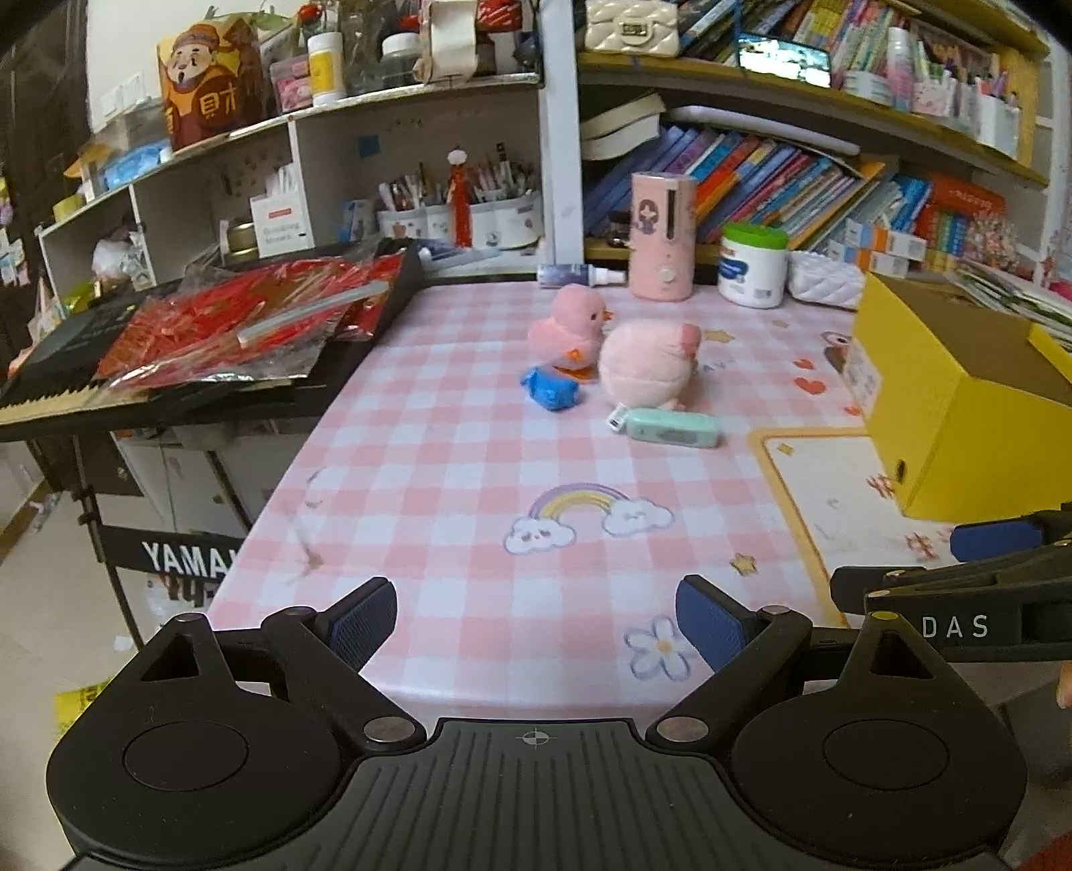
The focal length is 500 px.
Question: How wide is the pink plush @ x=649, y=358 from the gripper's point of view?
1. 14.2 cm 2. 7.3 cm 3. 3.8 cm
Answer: 2

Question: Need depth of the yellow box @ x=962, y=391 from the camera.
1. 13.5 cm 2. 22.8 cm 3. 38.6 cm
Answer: 2

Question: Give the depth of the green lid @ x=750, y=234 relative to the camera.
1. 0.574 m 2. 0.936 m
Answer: 1

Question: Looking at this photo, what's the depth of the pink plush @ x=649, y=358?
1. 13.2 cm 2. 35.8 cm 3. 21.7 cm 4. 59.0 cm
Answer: 2

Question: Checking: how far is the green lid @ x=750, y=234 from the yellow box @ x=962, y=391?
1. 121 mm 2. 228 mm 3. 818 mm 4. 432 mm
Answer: 4

